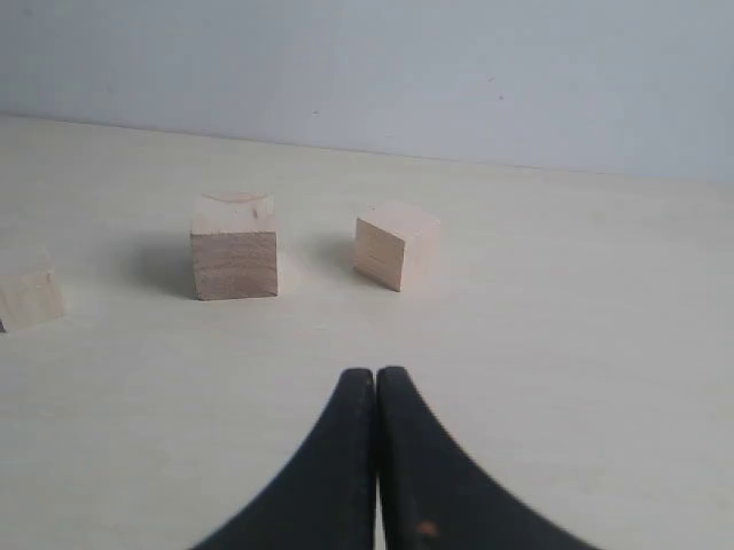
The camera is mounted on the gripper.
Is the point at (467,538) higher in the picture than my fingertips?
no
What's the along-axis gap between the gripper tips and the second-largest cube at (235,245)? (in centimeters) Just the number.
28.2
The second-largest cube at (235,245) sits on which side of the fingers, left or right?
left
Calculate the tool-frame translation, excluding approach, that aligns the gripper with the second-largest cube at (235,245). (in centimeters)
left 9.1; down 6.4
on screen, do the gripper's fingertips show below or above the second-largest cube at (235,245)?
below
